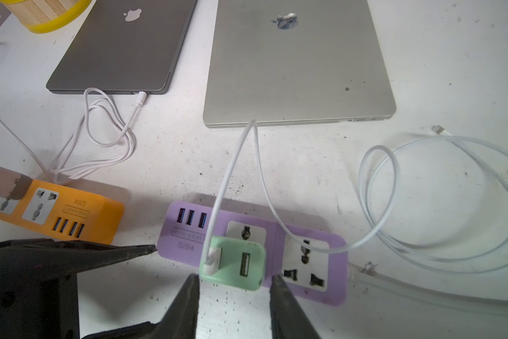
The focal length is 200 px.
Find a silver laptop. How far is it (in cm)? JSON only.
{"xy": [296, 67], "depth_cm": 24.9}
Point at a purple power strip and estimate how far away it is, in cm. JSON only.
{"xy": [182, 236], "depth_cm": 17.9}
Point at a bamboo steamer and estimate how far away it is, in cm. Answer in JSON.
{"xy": [43, 13], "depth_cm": 37.7}
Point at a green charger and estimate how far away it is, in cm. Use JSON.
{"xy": [239, 256], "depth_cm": 12.5}
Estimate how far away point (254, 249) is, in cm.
12.5
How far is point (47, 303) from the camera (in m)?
0.12
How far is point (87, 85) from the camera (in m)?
0.31
